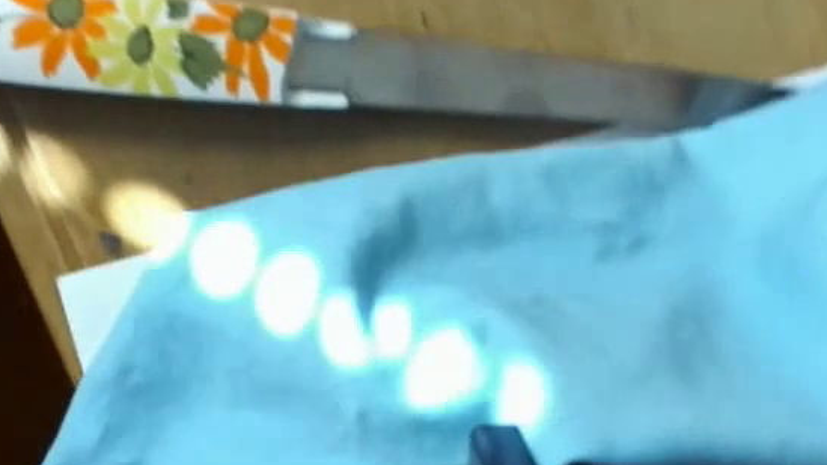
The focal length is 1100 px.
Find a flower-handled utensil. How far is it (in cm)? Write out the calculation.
Position in the image: (8, 27)
Endpoints: (252, 103), (262, 6)
Span in the image = √((262 − 252)² + (103 − 6)²) = 98 px
Physical span ≈ 2.0 cm
Distance = focal length × physical span ÷ span in the image = 1100 × 2.0 ÷ 98 = 22.4 cm
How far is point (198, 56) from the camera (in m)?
0.229
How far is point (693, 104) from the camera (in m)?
0.252
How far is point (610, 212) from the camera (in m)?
0.200
